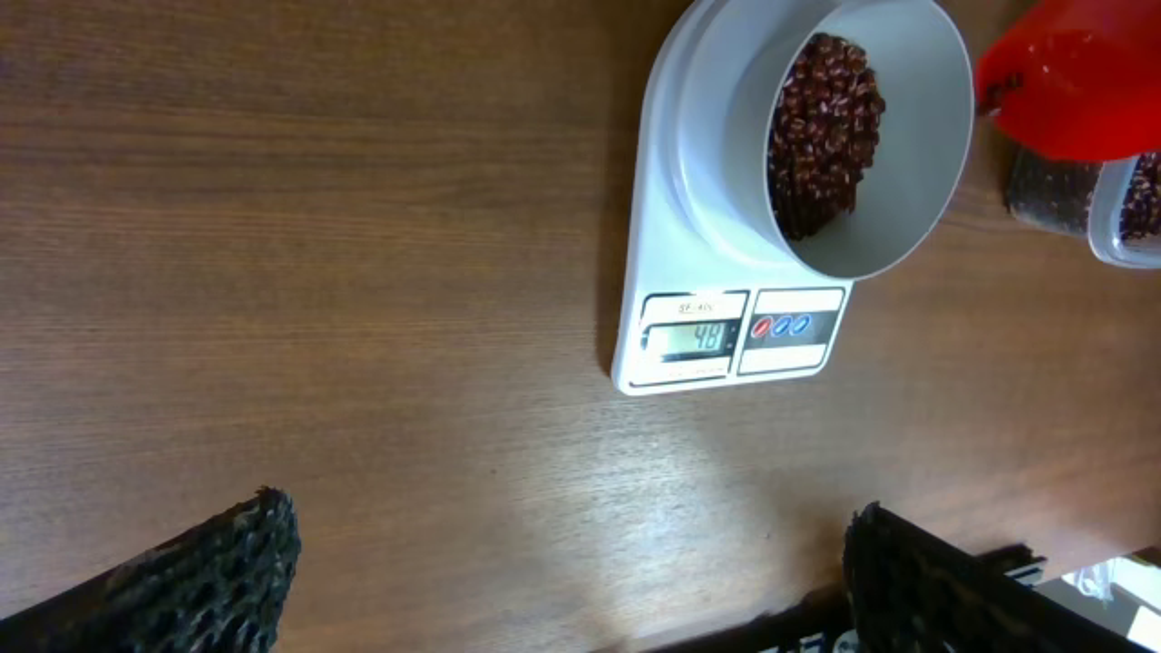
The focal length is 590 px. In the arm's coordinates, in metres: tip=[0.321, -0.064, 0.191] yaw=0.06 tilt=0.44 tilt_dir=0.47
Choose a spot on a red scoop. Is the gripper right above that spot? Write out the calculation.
Red scoop: pixel (1071, 71)
Spot straight below the gripper: (409, 284)
Offset right in the image ≈ 0.190 m
Offset up in the image ≈ 0.086 m
Image right, in the arm's axes = (cos(yaw), sin(yaw)) = (cos(0.06), sin(0.06)) = (0.998, 0.060)
Image up, in the arm's axes = (-sin(yaw), cos(yaw)) = (-0.060, 0.998)
Move = offset right · image right + offset up · image up = 0.190 · (0.998, 0.060) + 0.086 · (-0.060, 0.998) = (0.184, 0.097) m
Goal = tip + move = (0.321, -0.064) + (0.184, 0.097) = (0.505, 0.033) m
Distance to move = √(0.184² + 0.097²) = 0.208 m
Lined up (within 0.02 m)? 0.208 ≥ 0.02, so no
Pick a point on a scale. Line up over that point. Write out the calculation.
Scale: pixel (731, 314)
Spot straight below the gripper: (409, 284)
Offset right in the image ≈ 0.172 m
Offset up in the image ≈ -0.027 m
Image right, in the arm's axes = (cos(yaw), sin(yaw)) = (cos(0.06), sin(0.06)) = (0.998, 0.060)
Image up, in the arm's axes = (-sin(yaw), cos(yaw)) = (-0.060, 0.998)
Move = offset right · image right + offset up · image up = 0.172 · (0.998, 0.060) + (-0.027) · (-0.060, 0.998) = (0.173, -0.017) m
Goal = tip + move = (0.321, -0.064) + (0.173, -0.017) = (0.494, -0.081) m
Distance to move = √(0.173² + (-0.017)²) = 0.174 m
Lined up already (within 0.02 m)? 0.174 ≥ 0.02, so no
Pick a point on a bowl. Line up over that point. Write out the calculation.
Bowl: pixel (904, 33)
Spot straight below the gripper: (409, 284)
Offset right in the image ≈ 0.211 m
Offset up in the image ≈ 0.113 m
Image right, in the arm's axes = (cos(yaw), sin(yaw)) = (cos(0.06), sin(0.06)) = (0.998, 0.060)
Image up, in the arm's axes = (-sin(yaw), cos(yaw)) = (-0.060, 0.998)
Move = offset right · image right + offset up · image up = 0.211 · (0.998, 0.060) + 0.113 · (-0.060, 0.998) = (0.204, 0.125) m
Goal = tip + move = (0.321, -0.064) + (0.204, 0.125) = (0.525, 0.061) m
Distance to move = √(0.204² + 0.125²) = 0.239 m
Lined up already (within 0.02 m)? 0.239 ≥ 0.02, so no
